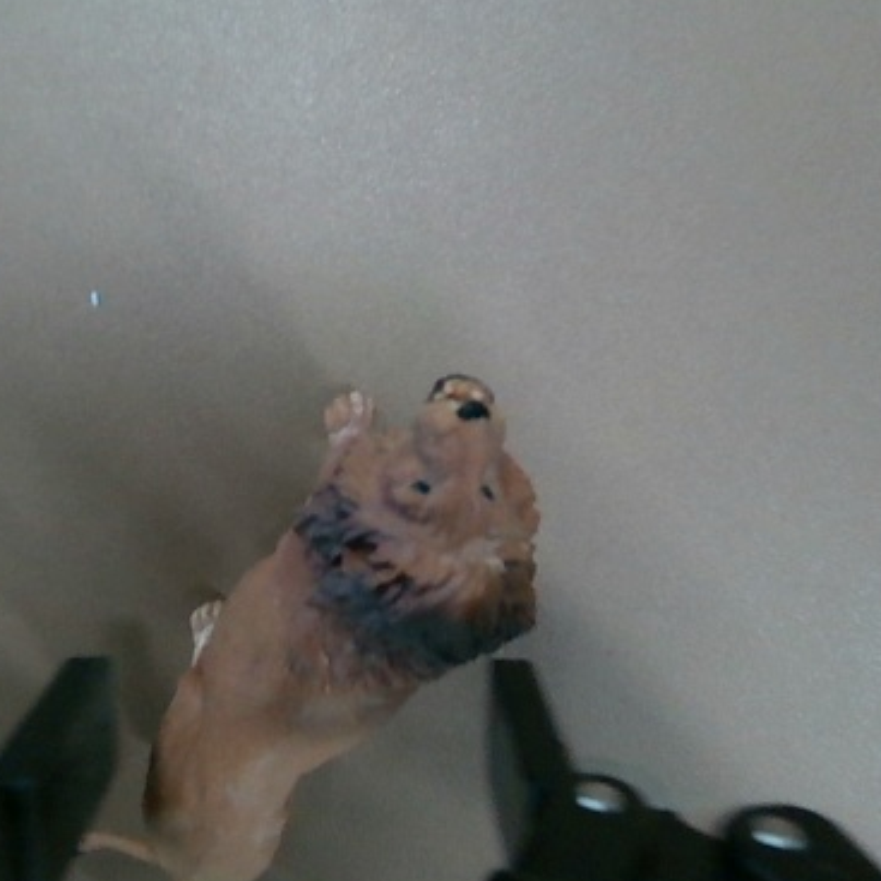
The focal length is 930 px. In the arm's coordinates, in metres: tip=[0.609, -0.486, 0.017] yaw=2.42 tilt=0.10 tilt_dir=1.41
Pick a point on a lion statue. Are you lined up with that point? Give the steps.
Lion statue: at (351, 666)
Going straight down, the gripper lands at: (299, 703)
Error right in the image ≈ 0.009 m
Error up in the image ≈ 0.025 m
Image right, in the arm's axes = (cos(yaw), sin(yaw)) = (cos(2.42), sin(2.42)) = (-0.751, 0.661)
Image up, in the arm's axes = (-sin(yaw), cos(yaw)) = (-0.661, -0.751)
Move = error right * image right + error up * image up = 0.009 * (-0.751, 0.661) + 0.025 * (-0.661, -0.751) = (-0.023, -0.013) m
Goal = tip + move = (0.609, -0.486) + (-0.023, -0.013) = (0.586, -0.499) m
Length of the move = sqrt((-0.023)^2 + (-0.013)^2) = 0.026 m
Lined up (within 0.02 m)? 0.026 >= 0.02, so no
